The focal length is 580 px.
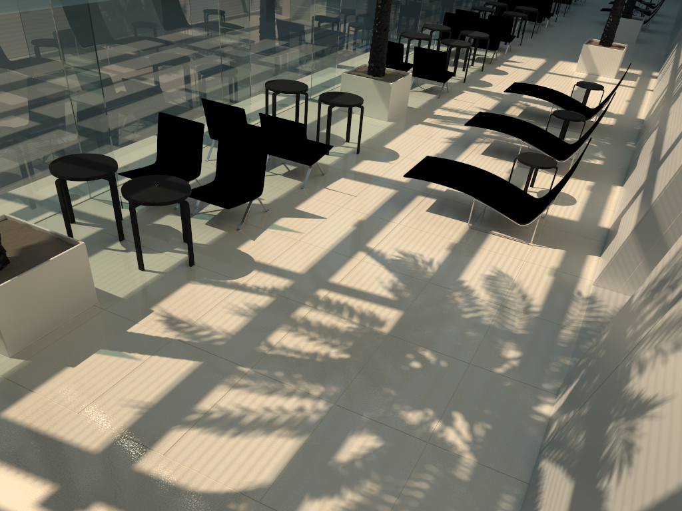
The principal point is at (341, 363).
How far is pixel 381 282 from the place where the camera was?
6.31m

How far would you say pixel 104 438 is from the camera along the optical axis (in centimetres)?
429

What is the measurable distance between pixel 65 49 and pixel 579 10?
986 inches

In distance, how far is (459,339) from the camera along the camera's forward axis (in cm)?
562

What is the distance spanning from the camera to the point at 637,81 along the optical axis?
1489cm

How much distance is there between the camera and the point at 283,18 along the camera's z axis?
9.60m

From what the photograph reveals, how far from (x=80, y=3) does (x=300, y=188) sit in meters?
3.24

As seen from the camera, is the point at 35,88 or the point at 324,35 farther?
the point at 324,35

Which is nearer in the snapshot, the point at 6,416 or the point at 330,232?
the point at 6,416

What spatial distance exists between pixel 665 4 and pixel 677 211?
99.3 ft

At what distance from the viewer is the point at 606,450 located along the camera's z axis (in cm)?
314

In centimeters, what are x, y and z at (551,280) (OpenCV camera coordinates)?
(241, -95, 665)

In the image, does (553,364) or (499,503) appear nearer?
(499,503)

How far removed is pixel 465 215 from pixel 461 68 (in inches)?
339

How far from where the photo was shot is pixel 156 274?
6061 mm

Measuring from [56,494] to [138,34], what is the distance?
583 centimetres

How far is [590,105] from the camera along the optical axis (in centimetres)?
1270

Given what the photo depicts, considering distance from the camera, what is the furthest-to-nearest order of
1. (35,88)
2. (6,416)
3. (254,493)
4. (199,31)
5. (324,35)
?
(324,35), (199,31), (35,88), (6,416), (254,493)

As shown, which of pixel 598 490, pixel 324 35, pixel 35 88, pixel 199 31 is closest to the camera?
pixel 598 490

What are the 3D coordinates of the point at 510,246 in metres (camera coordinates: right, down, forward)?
(2.11, -1.45, 7.21)

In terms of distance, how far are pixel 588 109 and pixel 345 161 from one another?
18.9ft

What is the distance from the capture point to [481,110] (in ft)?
38.4

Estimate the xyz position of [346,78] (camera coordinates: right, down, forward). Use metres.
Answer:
(0.10, -5.19, 10.55)
